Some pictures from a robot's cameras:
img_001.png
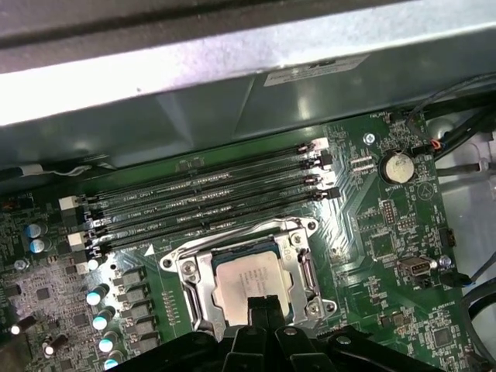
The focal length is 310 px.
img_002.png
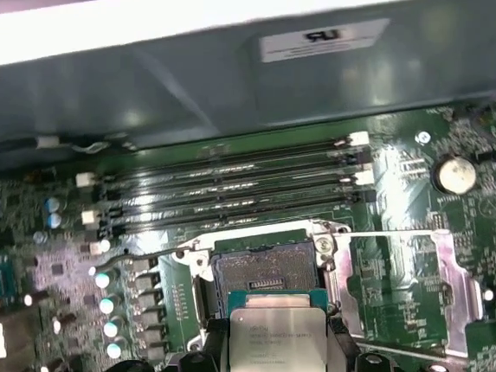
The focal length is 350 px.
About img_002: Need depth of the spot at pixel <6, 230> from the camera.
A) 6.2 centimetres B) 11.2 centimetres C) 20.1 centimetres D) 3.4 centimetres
C)
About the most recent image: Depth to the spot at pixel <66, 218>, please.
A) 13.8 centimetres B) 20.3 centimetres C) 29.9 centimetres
B)
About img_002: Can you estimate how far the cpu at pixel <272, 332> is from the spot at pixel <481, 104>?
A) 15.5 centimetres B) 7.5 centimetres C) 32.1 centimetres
A)
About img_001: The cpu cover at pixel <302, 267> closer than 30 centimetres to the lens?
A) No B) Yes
B)
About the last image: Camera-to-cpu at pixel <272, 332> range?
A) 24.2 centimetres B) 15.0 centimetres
B)
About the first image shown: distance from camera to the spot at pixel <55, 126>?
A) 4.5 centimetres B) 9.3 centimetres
B)
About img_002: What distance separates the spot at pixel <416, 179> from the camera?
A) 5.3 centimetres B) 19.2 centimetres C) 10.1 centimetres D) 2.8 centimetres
B)
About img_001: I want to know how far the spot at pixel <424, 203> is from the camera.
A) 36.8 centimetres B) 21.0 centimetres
B)
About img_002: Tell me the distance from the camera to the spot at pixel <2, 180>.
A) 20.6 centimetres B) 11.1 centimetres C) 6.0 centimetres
A)
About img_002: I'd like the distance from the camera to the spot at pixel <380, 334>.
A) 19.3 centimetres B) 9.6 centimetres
A)
